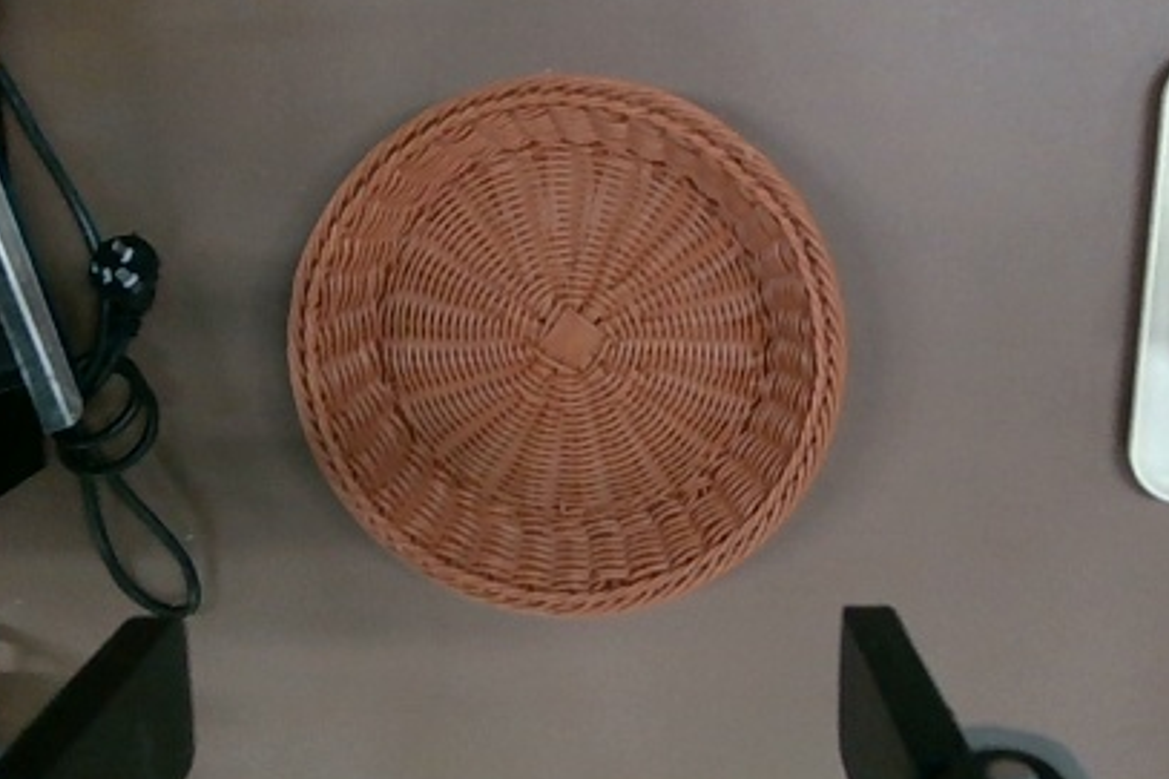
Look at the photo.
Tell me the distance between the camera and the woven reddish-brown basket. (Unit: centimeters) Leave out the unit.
61.9
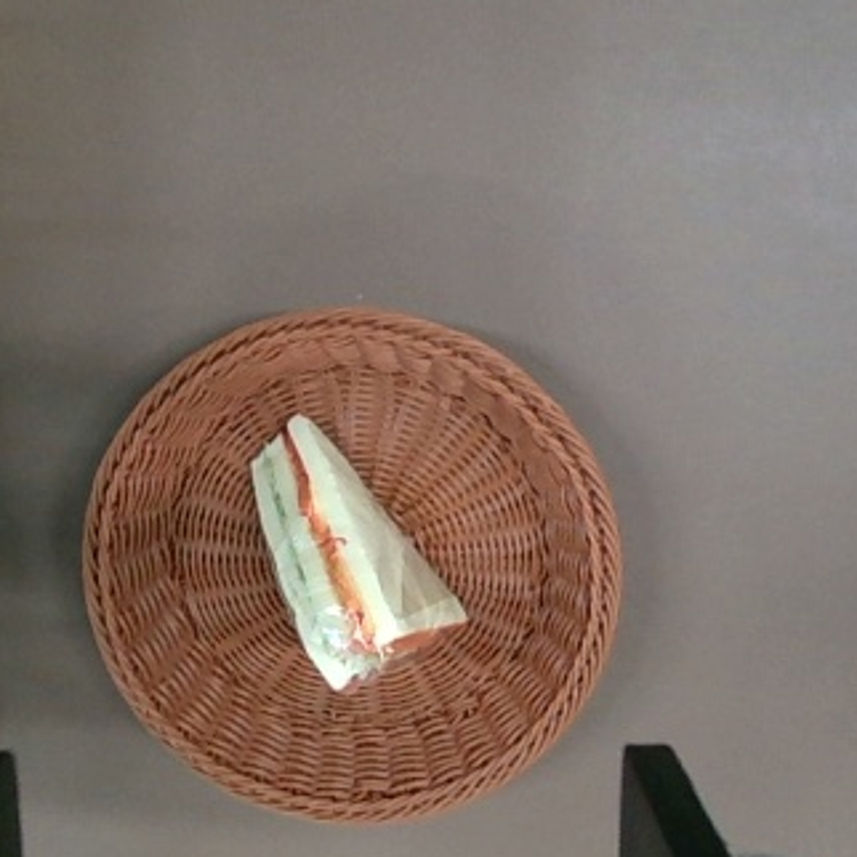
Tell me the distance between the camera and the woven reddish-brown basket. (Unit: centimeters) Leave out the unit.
58.3
